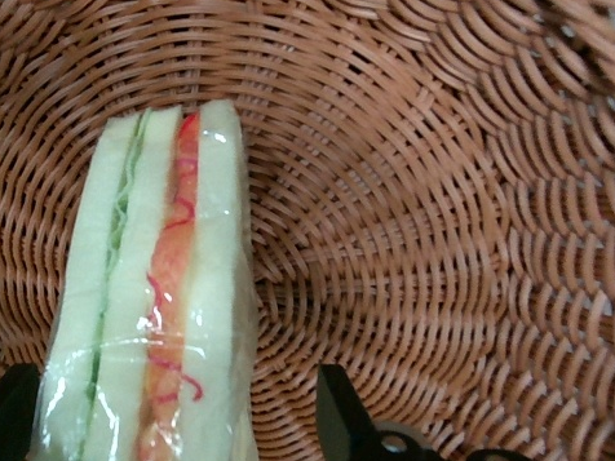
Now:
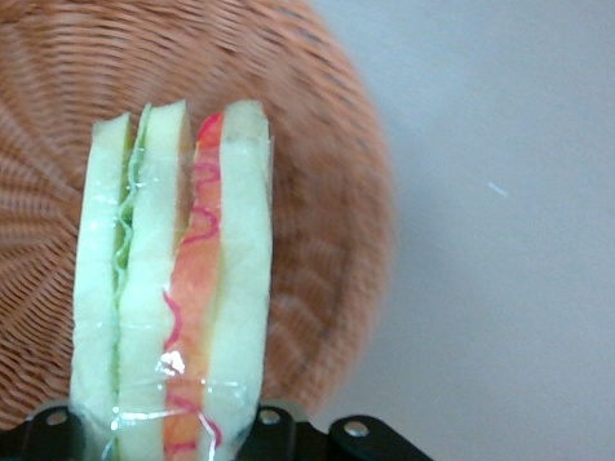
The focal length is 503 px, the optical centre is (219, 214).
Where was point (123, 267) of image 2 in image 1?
moved
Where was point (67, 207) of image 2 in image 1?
hidden
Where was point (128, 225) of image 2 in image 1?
moved
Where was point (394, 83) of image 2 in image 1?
out of view
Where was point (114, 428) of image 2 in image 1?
moved
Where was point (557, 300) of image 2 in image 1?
out of view
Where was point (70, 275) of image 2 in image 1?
hidden
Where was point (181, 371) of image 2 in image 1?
moved
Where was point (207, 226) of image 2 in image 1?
moved
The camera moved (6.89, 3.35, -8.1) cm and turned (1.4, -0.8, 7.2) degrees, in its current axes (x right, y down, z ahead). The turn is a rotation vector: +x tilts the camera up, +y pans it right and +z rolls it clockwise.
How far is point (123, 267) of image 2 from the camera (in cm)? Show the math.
Same point in image 1: it moved, so can't triangulate
Depth ≈ 12.3 cm
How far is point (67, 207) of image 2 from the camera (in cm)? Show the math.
Same point in image 1: hidden, so can't triangulate
Depth ≈ 28.3 cm
